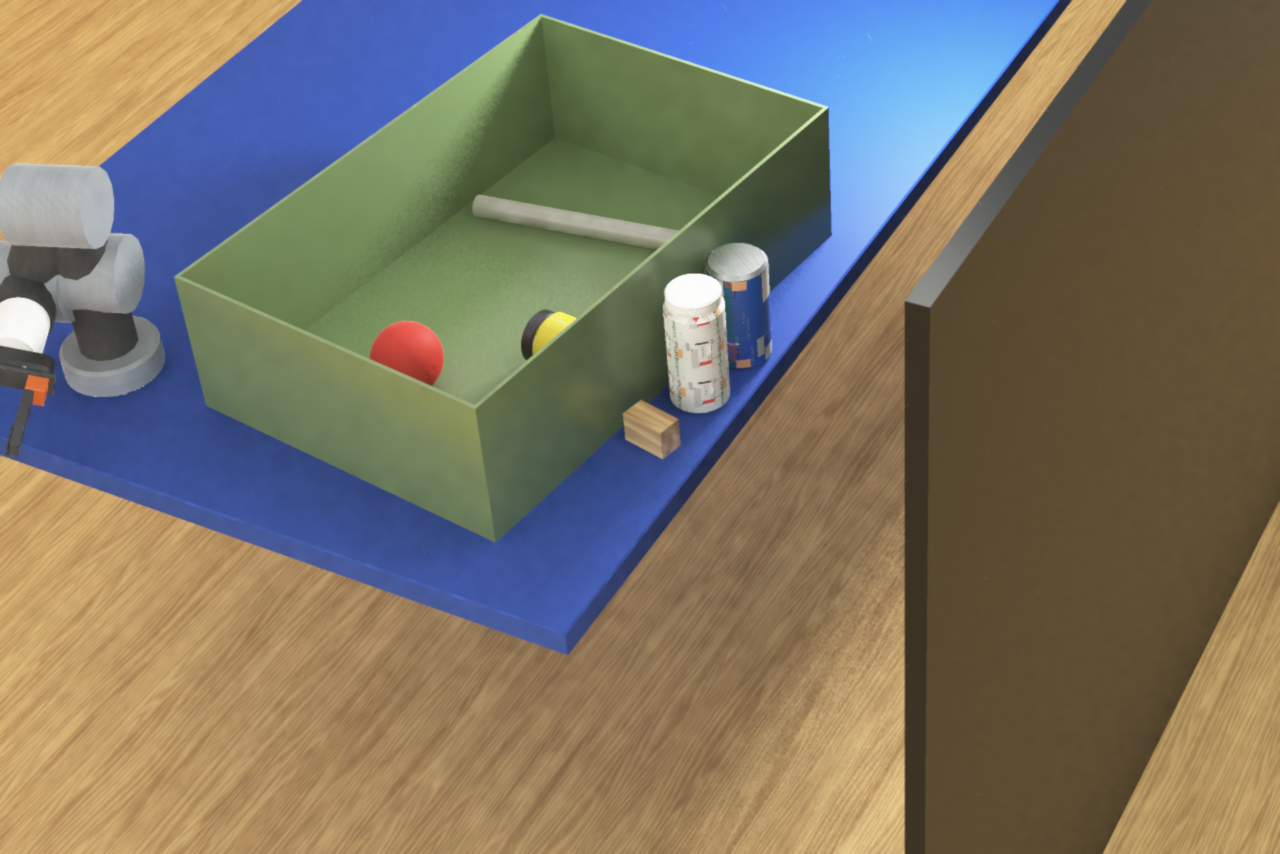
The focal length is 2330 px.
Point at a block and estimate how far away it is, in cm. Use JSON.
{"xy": [651, 429], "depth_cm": 233.8}
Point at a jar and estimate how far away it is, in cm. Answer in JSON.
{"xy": [696, 343], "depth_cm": 233.7}
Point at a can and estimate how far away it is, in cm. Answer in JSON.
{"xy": [743, 301], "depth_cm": 239.3}
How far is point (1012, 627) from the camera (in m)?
2.147
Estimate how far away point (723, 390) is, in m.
2.392
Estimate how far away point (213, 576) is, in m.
3.315
